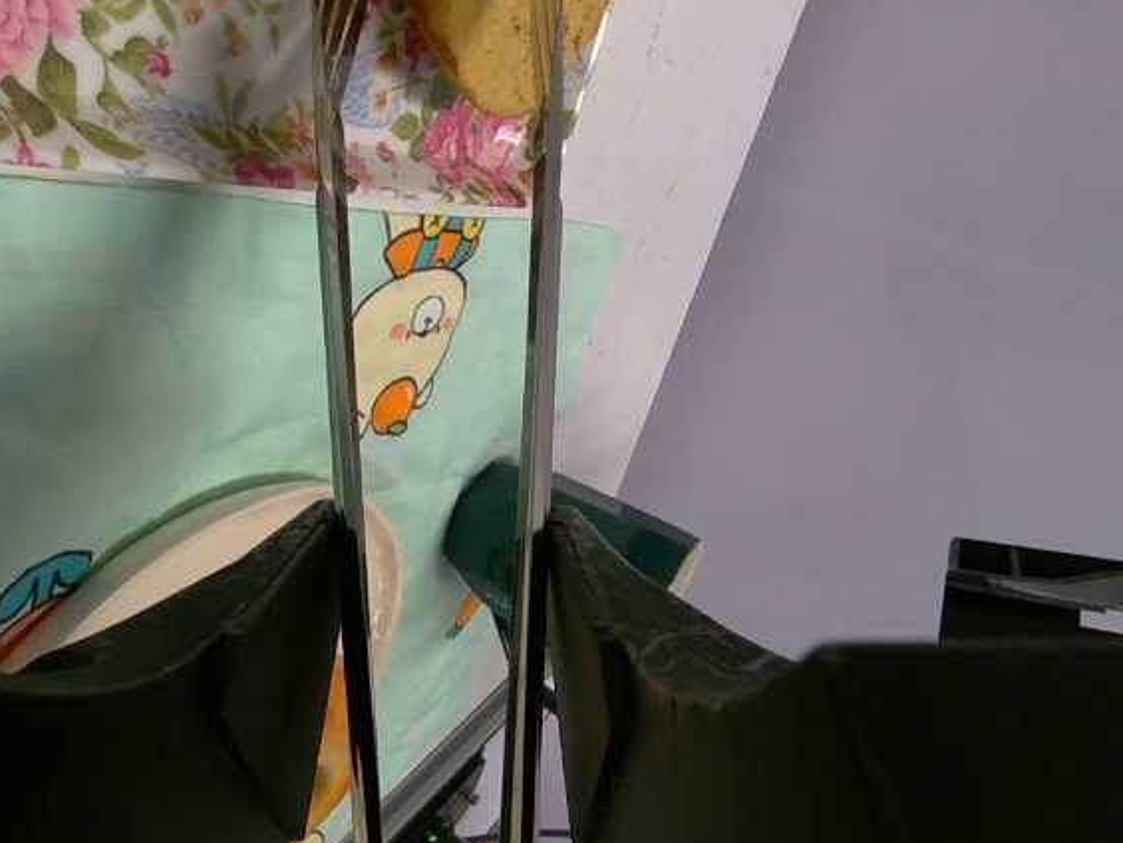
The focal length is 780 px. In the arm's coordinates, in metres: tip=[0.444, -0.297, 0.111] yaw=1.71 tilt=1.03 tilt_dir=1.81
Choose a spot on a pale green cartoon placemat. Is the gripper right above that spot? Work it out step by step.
Pale green cartoon placemat: pixel (82, 356)
Going straight down, the gripper lands at: (131, 368)
Error right in the image ≈ -0.010 m
Error up in the image ≈ 0.010 m
Image right, in the arm's axes = (cos(yaw), sin(yaw)) = (cos(1.71), sin(1.71)) = (-0.139, 0.990)
Image up, in the arm's axes = (-sin(yaw), cos(yaw)) = (-0.990, -0.139)
Move = error right × image right + error up × image up = -0.010 × (-0.139, 0.990) + 0.010 × (-0.990, -0.139) = (-0.009, -0.011) m
Goal = tip + move = (0.444, -0.297) + (-0.009, -0.011) = (0.435, -0.308) m
Length of the move = √((-0.009)² + (-0.011)²) = 0.014 m
Lined up (within 0.02 m)? 0.014 < 0.02, so yes
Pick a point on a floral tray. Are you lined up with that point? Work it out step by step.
Floral tray: pixel (140, 62)
Going straight down, the gripper lands at: (131, 368)
Error right in the image ≈ 0.025 m
Error up in the image ≈ 0.062 m
Image right, in the arm's axes = (cos(yaw), sin(yaw)) = (cos(1.71), sin(1.71)) = (-0.139, 0.990)
Image up, in the arm's axes = (-sin(yaw), cos(yaw)) = (-0.990, -0.139)
Move = error right × image right + error up × image up = 0.025 × (-0.139, 0.990) + 0.062 × (-0.990, -0.139) = (-0.065, 0.016) m
Goal = tip + move = (0.444, -0.297) + (-0.065, 0.016) = (0.379, -0.281) m
Length of the move = √((-0.065)² + 0.016²) = 0.067 m
Lined up (within 0.02 m)? 0.067 ≥ 0.02, so no
